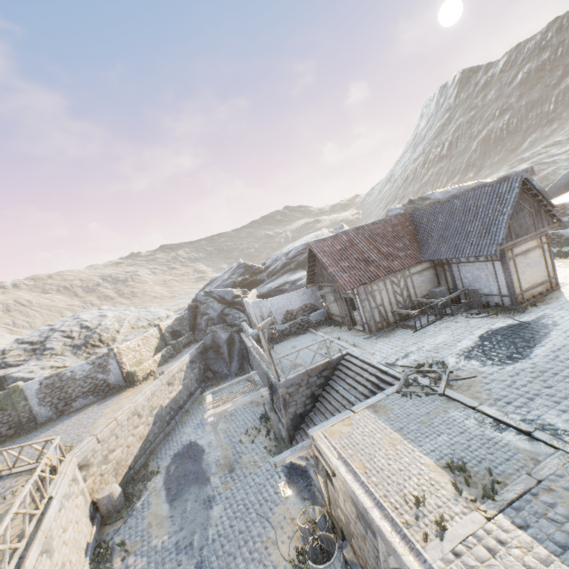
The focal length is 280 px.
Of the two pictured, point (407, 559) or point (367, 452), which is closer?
point (407, 559)

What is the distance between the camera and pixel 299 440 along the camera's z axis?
13875mm

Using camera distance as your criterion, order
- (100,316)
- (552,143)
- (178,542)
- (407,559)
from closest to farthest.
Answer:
(407,559) → (178,542) → (100,316) → (552,143)

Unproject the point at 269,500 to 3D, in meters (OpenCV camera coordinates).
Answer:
(-0.59, 8.70, 11.48)

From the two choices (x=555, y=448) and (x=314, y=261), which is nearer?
(x=555, y=448)

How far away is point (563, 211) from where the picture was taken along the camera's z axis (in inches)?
850

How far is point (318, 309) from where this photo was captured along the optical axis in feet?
71.3

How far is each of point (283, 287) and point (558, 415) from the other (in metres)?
23.8

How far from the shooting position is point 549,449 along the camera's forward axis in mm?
6344

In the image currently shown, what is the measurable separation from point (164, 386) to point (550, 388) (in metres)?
21.1

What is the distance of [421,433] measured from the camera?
7.98 meters

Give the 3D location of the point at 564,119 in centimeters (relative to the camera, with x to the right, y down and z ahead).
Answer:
(6446, -3790, 6538)

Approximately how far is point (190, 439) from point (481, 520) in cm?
1658

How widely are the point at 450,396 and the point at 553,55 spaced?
112 metres

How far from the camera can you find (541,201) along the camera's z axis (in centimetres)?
1353

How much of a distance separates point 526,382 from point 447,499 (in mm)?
4865

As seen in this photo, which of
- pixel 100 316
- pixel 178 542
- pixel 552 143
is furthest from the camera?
pixel 552 143

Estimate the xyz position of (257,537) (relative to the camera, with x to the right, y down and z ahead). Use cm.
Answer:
(-96, 897, 1009)

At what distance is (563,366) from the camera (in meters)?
8.71

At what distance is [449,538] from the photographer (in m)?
5.27

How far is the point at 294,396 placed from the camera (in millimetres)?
14242

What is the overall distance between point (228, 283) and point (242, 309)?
6.54m
